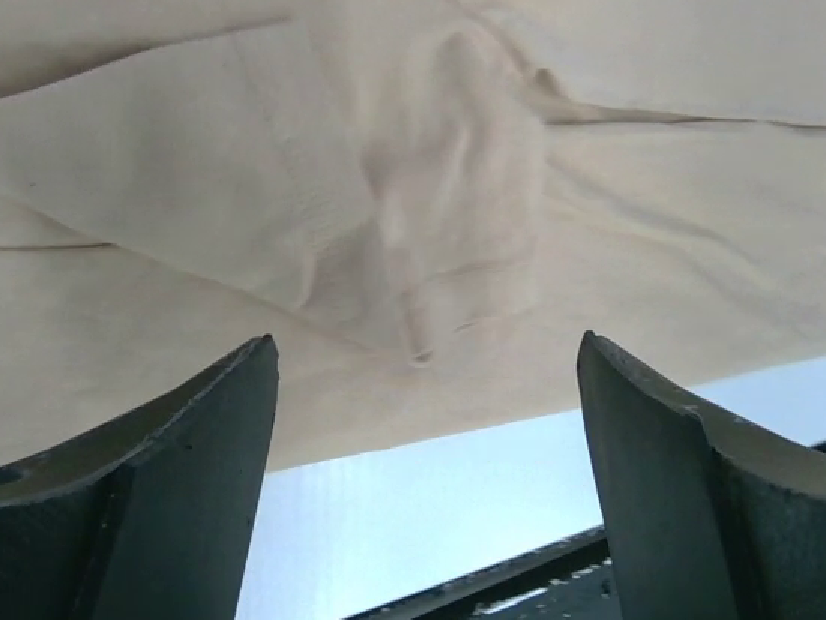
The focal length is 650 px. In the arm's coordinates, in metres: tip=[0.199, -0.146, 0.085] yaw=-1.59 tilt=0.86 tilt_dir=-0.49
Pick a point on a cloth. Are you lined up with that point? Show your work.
Cloth: pixel (180, 129)
Going straight down, the gripper lands at: (319, 297)
Offset right in the image: about -0.041 m
Offset up in the image: about 0.054 m
Image right, in the arm's axes = (cos(yaw), sin(yaw)) = (cos(-1.59), sin(-1.59)) = (-0.019, -1.000)
Image up, in the arm's axes = (-sin(yaw), cos(yaw)) = (1.000, -0.019)
Move = offset right * image right + offset up * image up = -0.041 * (-0.019, -1.000) + 0.054 * (1.000, -0.019) = (0.055, 0.040) m
New position = tip + move = (0.199, -0.146) + (0.055, 0.040) = (0.254, -0.106) m
Length of the move = sqrt(0.055^2 + 0.040^2) = 0.068 m
Lined up (within 0.02 m)? 0.068 >= 0.02, so no
